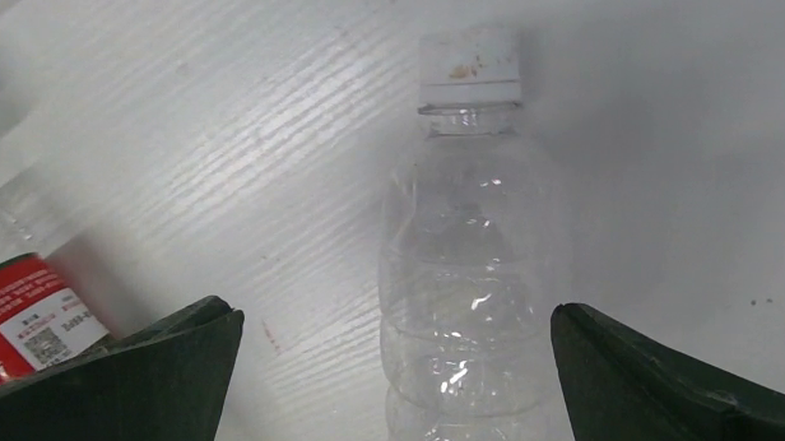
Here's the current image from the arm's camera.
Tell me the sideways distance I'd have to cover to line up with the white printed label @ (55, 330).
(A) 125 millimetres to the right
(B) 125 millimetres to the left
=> (B)
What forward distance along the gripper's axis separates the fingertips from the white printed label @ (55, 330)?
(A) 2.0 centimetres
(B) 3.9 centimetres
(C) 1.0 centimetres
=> (A)
